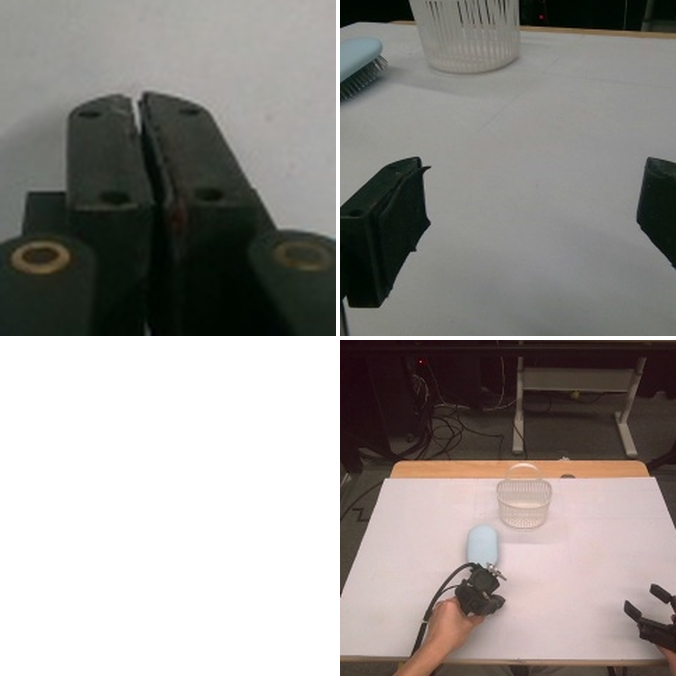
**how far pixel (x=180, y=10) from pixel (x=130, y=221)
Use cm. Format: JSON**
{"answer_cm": 5.4}

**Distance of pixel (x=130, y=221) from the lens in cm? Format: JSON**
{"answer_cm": 7.5}

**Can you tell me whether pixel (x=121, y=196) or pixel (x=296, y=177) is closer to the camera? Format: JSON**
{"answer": "pixel (x=121, y=196)"}

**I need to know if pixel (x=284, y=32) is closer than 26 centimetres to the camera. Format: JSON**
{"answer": true}

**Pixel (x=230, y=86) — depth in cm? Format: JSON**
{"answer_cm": 11.9}

